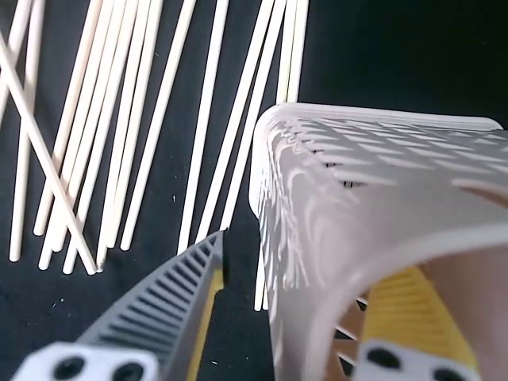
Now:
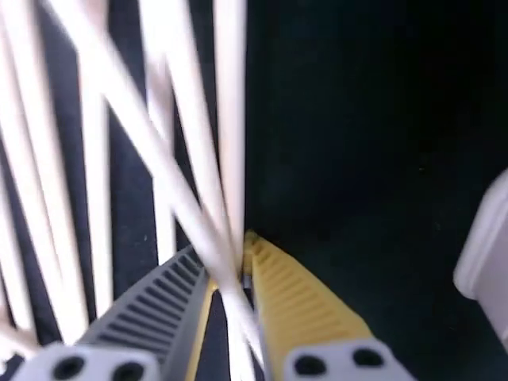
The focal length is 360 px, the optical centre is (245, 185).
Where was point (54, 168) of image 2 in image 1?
[138, 102]
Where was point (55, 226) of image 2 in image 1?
[126, 137]
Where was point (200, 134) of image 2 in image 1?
[208, 88]
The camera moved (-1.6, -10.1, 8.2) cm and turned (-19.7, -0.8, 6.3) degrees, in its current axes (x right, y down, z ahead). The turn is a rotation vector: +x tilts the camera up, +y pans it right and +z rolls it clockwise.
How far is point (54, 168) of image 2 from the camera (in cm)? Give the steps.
Same point in image 1: (138, 102)
Lens distortion: small
Corrected for the turn = (138, 102) rotated by (19.7, 0.8, -6.3) degrees = (111, -30)
Parallax in y = -30 - 168 = -198 px
Pixels from centre = -30 - 185 = -215 px
Depth = (focal length · move down - pixels from centre · move ahead) / parallax = (360 · (-10.1) - (-215) · 8.2) / (-198) = (-3636 - (-1763)) / (-198) = -1873 / (-198) = 9.5 cm
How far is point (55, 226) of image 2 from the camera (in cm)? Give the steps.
Same point in image 1: (126, 137)
Lens distortion: small
Corrected for the turn = (126, 137) rotated by (19.7, 0.8, -6.3) degrees = (107, 16)
Parallax in y = 16 - 226 = -210 px
Pixels from centre = 16 - 185 = -169 px
Depth = (focal length · move down - pixels from centre · move ahead) / parallax = (360 · (-10.1) - (-169) · 8.2) / (-210) = (-3636 - (-1385.8)) / (-210) = -2250.2 / (-210) = 10.7 cm
